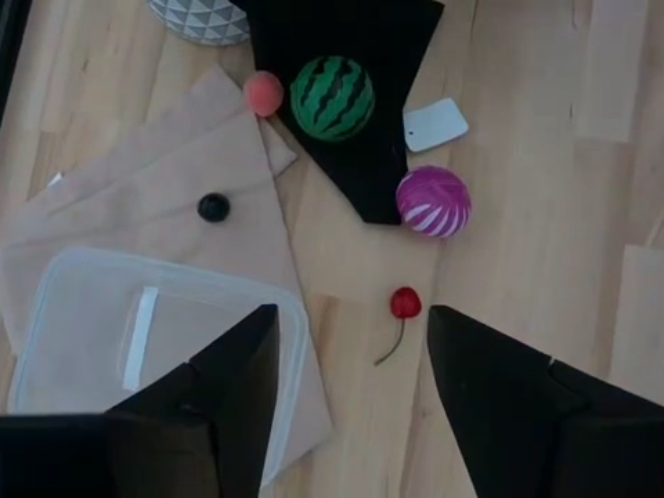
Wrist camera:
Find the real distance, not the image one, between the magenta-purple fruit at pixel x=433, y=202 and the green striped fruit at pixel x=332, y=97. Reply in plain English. A straight line from the magenta-purple fruit at pixel x=433, y=202 to the green striped fruit at pixel x=332, y=97 would be 101 mm long.
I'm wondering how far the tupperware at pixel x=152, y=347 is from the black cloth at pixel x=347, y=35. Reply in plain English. Going straight from the black cloth at pixel x=347, y=35 to the tupperware at pixel x=152, y=347 covers 300 mm.
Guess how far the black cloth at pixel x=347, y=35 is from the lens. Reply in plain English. Relative to the camera, the black cloth at pixel x=347, y=35 sits at a depth of 371 mm.
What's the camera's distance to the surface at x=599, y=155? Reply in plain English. The camera sees the surface at x=599, y=155 at a depth of 359 mm.
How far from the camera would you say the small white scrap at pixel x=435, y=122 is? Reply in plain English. The range from the camera to the small white scrap at pixel x=435, y=122 is 363 mm.
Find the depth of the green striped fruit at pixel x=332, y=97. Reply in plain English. From where the picture was taken, the green striped fruit at pixel x=332, y=97 is about 313 mm away.
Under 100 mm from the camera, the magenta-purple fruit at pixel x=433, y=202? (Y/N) N.
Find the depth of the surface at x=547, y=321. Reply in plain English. From the look of it, the surface at x=547, y=321 is 346 mm from the camera.
